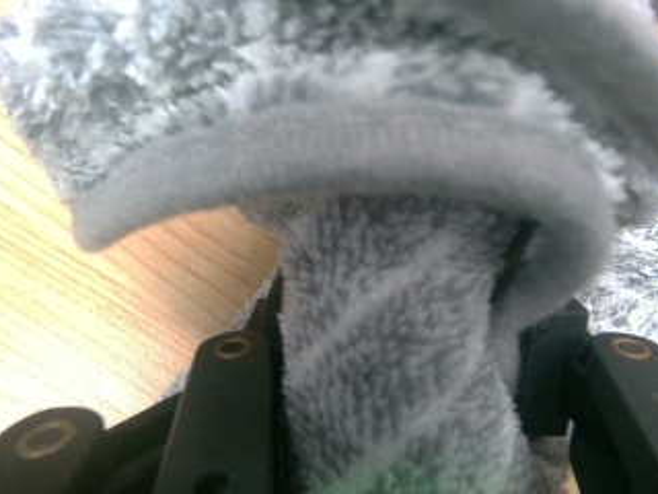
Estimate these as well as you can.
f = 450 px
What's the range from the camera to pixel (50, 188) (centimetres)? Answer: approximately 13.0 centimetres
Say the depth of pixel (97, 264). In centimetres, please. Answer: approximately 12.5 centimetres
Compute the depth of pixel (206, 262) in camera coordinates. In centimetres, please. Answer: approximately 12.1 centimetres
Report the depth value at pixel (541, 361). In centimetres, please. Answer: approximately 7.3 centimetres
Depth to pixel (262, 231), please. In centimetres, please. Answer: approximately 12.1 centimetres
